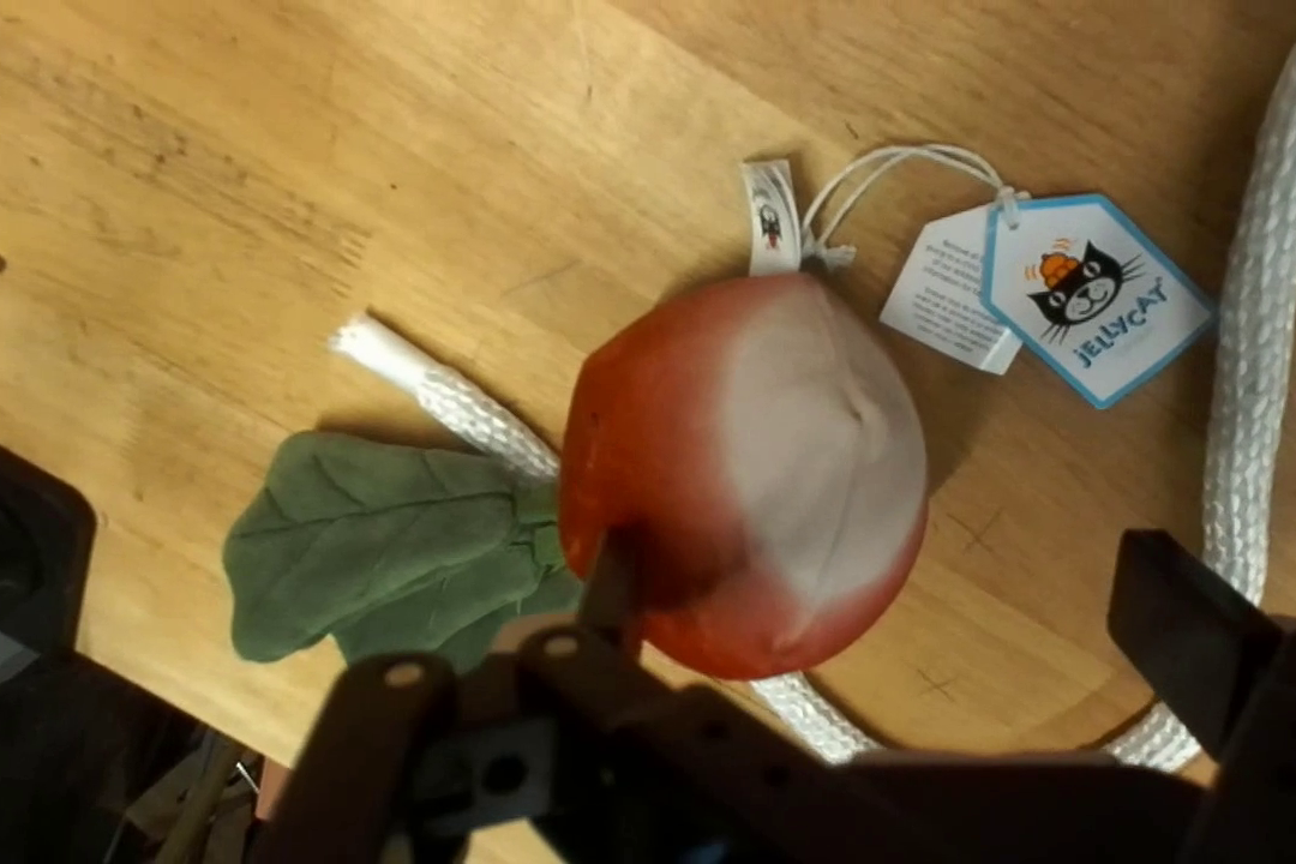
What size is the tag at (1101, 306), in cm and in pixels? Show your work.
True size ≈ 4.5 cm
Opposite edges: (1018, 223), (1162, 367)
Apparent size = √((1162 − 1018)² + (367 − 223)²) = 204 px
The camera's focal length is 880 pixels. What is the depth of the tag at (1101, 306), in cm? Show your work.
Depth = focal length × true size / apparent size = 880 × 4.5 / 204 = 19.4 cm
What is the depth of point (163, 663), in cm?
32.3
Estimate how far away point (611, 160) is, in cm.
20.0
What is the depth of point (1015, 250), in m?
0.19
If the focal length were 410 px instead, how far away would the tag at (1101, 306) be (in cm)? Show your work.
Depth = focal length × true size / apparent size = 410 × 4.5 / 204 = 9.0 cm
